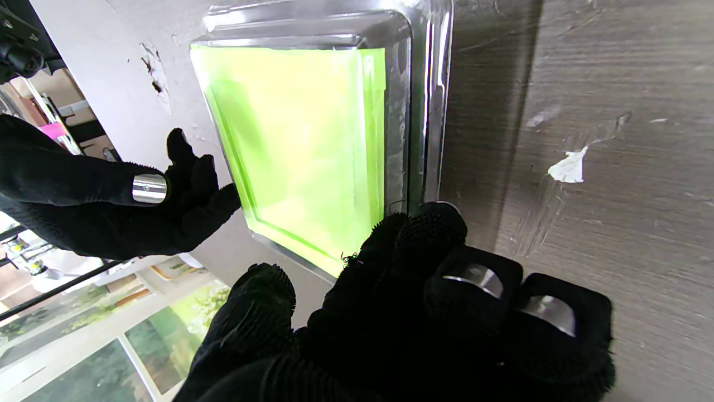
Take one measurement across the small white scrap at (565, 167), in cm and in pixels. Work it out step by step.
True size ≈ 1.3 cm
Opposite edges: (564, 182), (568, 152)
Size in the image = sqrt((568 - 564)^2 + (182 - 152)^2) = 30 px
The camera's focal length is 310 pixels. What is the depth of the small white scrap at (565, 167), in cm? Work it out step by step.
Depth = focal length * true size / size in the image = 310 * 1.3 / 30 = 13.4 cm
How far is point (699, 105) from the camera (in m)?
0.092
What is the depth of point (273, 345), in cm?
9.3
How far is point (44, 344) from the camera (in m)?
0.661
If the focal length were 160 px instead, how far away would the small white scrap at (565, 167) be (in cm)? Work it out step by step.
Depth = focal length * true size / size in the image = 160 * 1.3 / 30 = 6.9 cm
